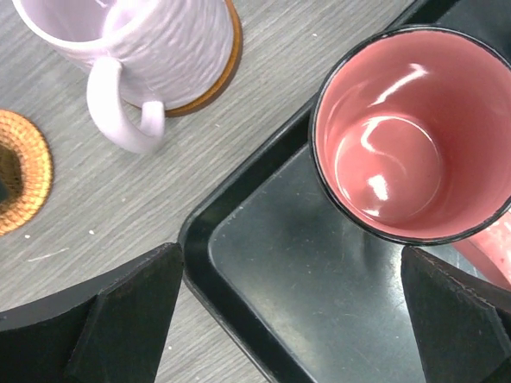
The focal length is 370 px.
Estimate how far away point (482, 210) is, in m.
0.151
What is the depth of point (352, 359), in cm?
26.0
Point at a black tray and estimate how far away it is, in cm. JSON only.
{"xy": [293, 279], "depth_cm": 26.6}
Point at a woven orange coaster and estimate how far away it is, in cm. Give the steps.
Position in the image: (21, 146)
Opposite edges: (5, 110), (12, 229)
Span in pixels = sqrt((12 - 5)^2 + (229 - 110)^2) = 119 px
Real span ≈ 9.3 cm
Depth = focal length * real span / span in pixels = 370 * 9.3 / 119 = 28.9 cm
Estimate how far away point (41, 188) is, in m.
0.286
